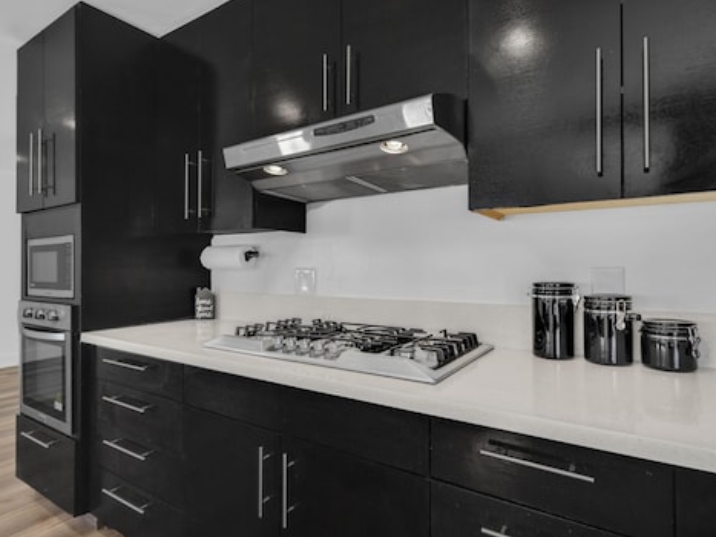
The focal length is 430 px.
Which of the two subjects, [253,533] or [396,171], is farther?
[396,171]

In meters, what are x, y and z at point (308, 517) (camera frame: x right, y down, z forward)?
(-0.13, 0.67, 1.15)

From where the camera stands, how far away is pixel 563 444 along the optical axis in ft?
2.68

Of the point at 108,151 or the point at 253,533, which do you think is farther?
the point at 108,151

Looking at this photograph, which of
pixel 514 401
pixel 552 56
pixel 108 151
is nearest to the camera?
pixel 514 401

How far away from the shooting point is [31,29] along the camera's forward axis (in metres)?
2.24

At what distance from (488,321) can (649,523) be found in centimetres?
84

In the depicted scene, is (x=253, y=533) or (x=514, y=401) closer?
(x=514, y=401)

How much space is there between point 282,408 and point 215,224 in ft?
3.45

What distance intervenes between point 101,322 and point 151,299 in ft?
0.82

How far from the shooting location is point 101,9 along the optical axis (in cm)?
206

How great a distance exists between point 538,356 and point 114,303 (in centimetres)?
180

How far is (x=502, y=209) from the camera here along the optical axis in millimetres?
1278

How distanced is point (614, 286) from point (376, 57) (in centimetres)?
107

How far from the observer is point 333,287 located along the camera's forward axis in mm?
1963

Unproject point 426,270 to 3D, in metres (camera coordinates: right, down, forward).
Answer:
(0.27, 0.01, 1.71)

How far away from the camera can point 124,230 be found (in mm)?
2024

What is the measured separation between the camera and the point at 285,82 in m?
1.69

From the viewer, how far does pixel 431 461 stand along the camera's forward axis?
37.7 inches

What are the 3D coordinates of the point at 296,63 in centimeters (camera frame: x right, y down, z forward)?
(-23, -78, 167)

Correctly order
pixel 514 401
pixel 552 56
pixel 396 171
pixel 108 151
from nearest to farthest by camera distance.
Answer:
1. pixel 514 401
2. pixel 552 56
3. pixel 396 171
4. pixel 108 151

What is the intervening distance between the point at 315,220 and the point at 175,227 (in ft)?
2.25

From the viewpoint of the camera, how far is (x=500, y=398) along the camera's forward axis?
36.6 inches
